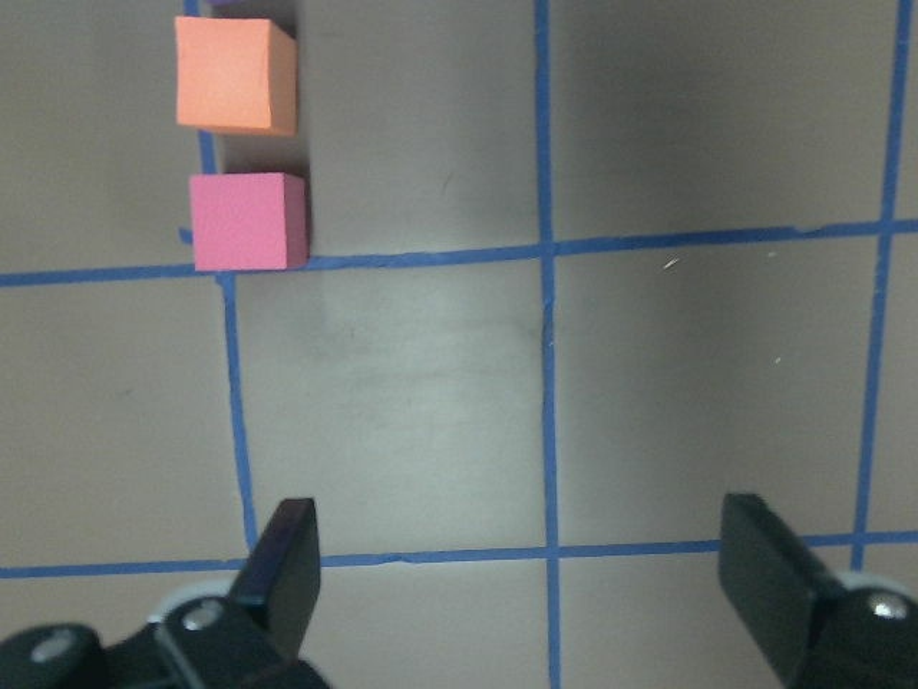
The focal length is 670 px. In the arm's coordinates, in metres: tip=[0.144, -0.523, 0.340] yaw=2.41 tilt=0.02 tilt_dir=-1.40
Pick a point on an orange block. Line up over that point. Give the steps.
Orange block: pixel (237, 63)
Where the gripper would land: (504, 306)
Error right in the picture ≈ -0.160 m
Error up in the picture ≈ 0.159 m
Picture right, in the arm's axes = (cos(yaw), sin(yaw)) = (cos(2.41), sin(2.41)) = (-0.744, 0.668)
Picture up, in the arm's axes = (-sin(yaw), cos(yaw)) = (-0.668, -0.744)
Move = error right × picture right + error up × picture up = -0.160 × (-0.744, 0.668) + 0.159 × (-0.668, -0.744) = (0.013, -0.225) m
Target = tip + move = (0.144, -0.523) + (0.013, -0.225) = (0.157, -0.748) m
Length of the move = √(0.013² + (-0.225)²) = 0.225 m
Lined up to begin with (within 0.02 m)? 0.225 ≥ 0.02, so no
